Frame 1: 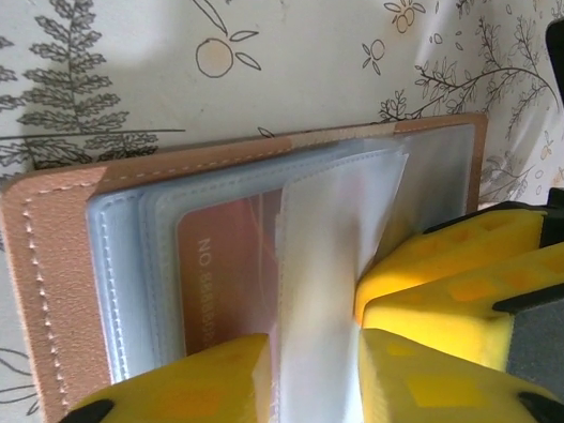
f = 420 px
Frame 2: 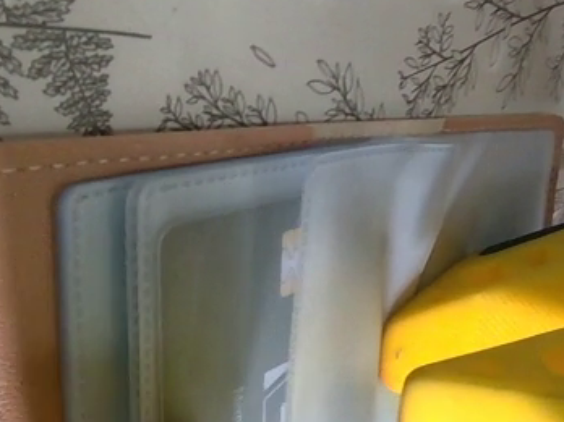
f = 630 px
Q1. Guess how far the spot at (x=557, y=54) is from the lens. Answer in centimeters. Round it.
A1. 17

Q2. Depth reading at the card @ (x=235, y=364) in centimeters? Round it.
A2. 10

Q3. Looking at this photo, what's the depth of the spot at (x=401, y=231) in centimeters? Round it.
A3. 13

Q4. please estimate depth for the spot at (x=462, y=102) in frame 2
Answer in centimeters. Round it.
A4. 15

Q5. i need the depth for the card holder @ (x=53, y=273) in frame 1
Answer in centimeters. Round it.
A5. 7

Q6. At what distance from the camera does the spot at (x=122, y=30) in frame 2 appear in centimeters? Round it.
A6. 9

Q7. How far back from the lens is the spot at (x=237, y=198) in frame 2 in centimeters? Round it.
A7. 10

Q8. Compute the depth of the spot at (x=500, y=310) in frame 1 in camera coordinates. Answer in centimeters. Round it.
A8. 9

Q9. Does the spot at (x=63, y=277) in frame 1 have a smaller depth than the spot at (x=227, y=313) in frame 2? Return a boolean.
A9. True

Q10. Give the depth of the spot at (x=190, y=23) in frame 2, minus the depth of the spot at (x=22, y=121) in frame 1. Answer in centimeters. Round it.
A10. 2

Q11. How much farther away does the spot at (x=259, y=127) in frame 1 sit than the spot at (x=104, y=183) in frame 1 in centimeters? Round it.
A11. 2

